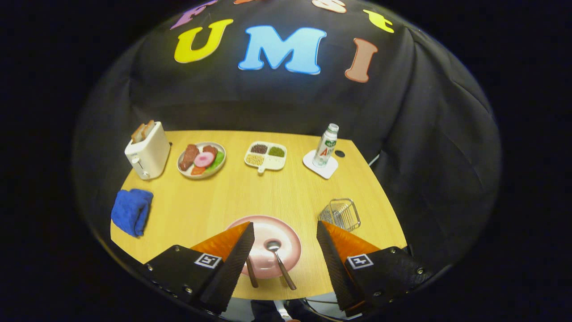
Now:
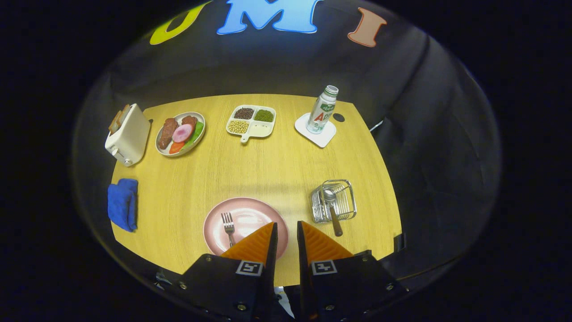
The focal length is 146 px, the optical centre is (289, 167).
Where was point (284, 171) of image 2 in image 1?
[296, 198]
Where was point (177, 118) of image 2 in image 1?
[198, 146]
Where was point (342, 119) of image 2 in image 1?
[343, 154]
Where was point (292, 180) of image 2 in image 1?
[303, 205]
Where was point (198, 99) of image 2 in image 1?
[216, 132]
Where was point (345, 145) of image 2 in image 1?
[346, 176]
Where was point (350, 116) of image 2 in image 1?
[350, 152]
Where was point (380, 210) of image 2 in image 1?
[384, 229]
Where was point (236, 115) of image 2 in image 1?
[252, 150]
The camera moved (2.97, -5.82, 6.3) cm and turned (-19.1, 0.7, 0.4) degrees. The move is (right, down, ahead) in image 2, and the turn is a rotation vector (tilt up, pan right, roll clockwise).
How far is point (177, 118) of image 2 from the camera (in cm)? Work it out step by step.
In image 1: (198, 146)
Lens distortion: too large to triangulate
Estimated depth ≈ 43.2 cm
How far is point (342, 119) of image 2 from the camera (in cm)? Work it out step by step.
In image 1: (343, 154)
Lens distortion: too large to triangulate
Estimated depth ≈ 57.4 cm
